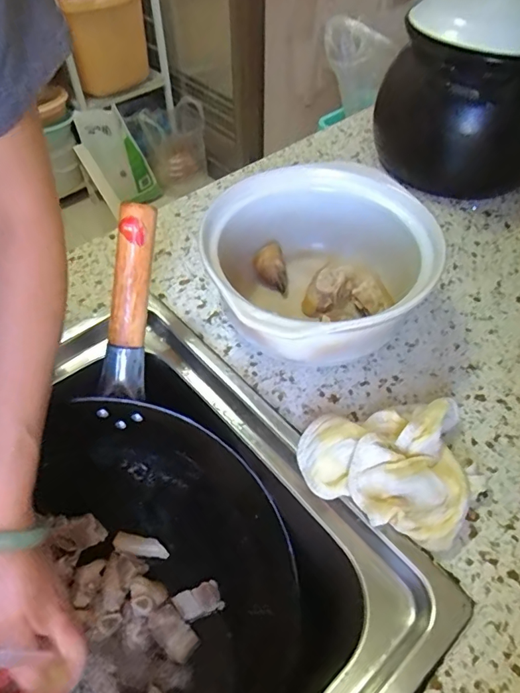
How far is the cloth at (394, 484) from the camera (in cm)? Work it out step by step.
Edges: (301, 475), (467, 475)
Real size ≈ 12.9 cm
Apparent size = 467 - 301 = 166 px
Focal length ≈ 470 px
Depth = focal length × real size / apparent size = 470 × 12.9 / 166 = 36.5 cm
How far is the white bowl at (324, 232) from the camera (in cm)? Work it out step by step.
Edges: (201, 256), (446, 256)
Real size ≈ 22.9 cm
Apparent size = 446 - 201 = 245 px
Depth = focal length × real size / apparent size = 470 × 22.9 / 245 = 43.9 cm
